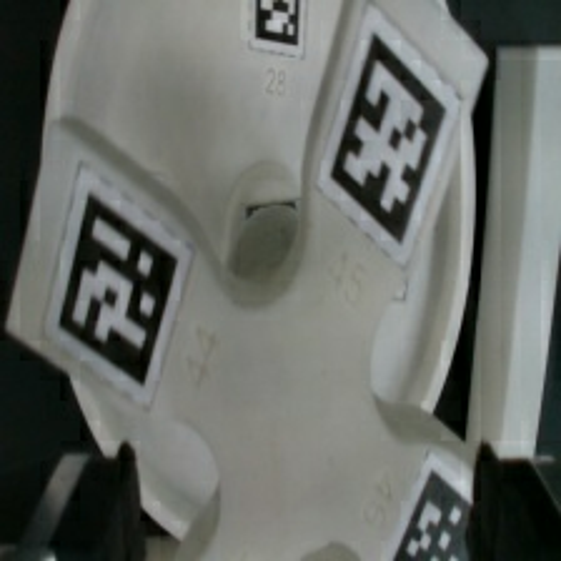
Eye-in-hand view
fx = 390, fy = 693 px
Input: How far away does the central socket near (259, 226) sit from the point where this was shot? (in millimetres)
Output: 191 millimetres
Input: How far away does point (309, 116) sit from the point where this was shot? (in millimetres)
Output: 190 millimetres
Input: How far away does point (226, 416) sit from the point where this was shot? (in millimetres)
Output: 92 millimetres
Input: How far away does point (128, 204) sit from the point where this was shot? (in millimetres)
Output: 82 millimetres
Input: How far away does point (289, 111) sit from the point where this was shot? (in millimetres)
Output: 188 millimetres
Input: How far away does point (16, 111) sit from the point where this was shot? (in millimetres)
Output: 180 millimetres
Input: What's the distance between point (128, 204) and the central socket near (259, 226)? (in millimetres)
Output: 112 millimetres
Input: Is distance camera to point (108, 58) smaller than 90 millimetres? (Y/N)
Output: N
